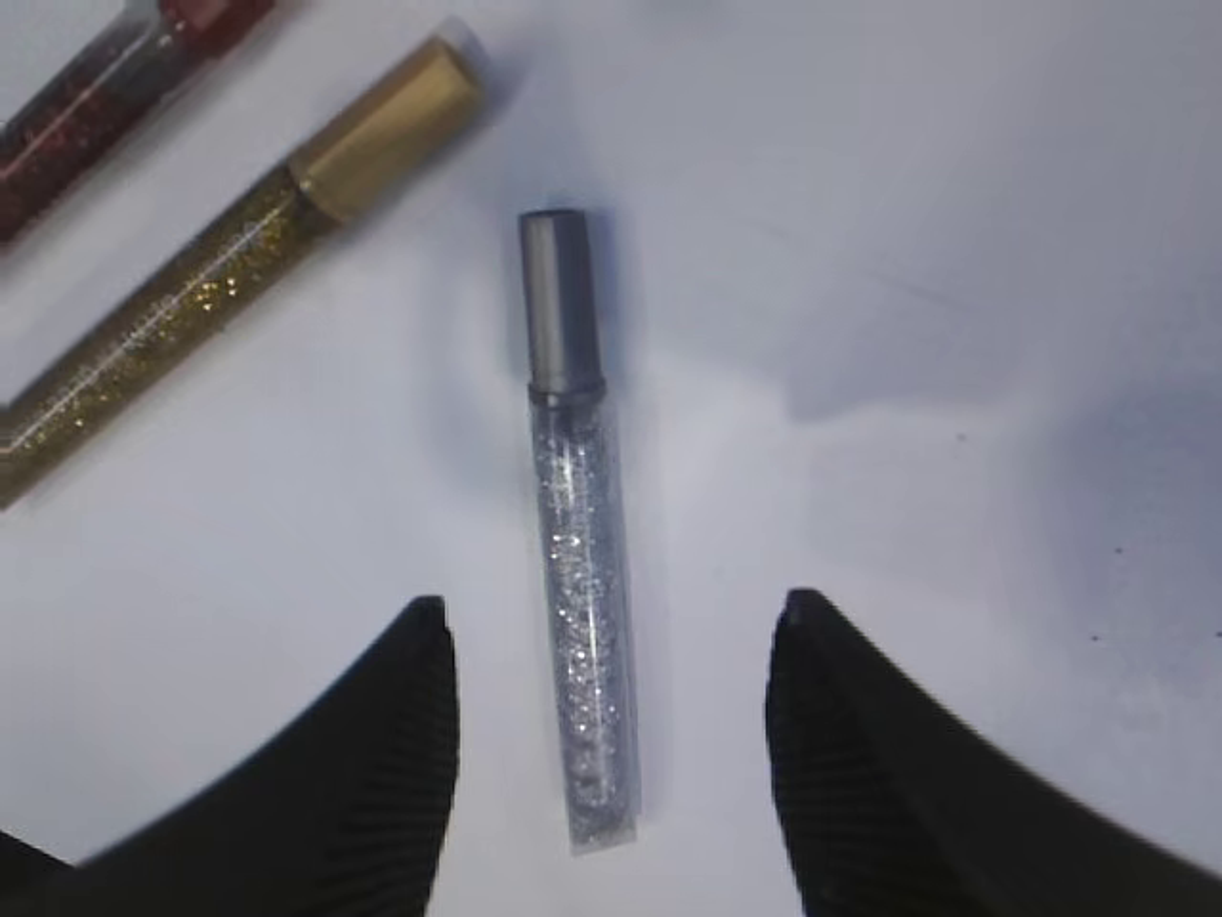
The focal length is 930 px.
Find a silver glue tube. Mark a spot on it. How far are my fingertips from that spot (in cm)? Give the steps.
Where the fingertips would meet: pixel (606, 618), depth ≈ 12.1 cm
Silver glue tube: pixel (577, 591), depth ≈ 17.2 cm
Forward = object depth - fingertip depth = 17.2 - 12.1 = 5.1 cm
Right of the fingertips ≈ -0.6 cm
Down from the fingertips ≈ 0.6 cm
Distance = √(forward² + right² + down²) = √(5.1² + (-0.6)² + 0.6²) = 5.2 cm
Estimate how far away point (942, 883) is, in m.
0.06
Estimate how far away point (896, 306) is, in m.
0.16
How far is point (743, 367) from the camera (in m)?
0.17
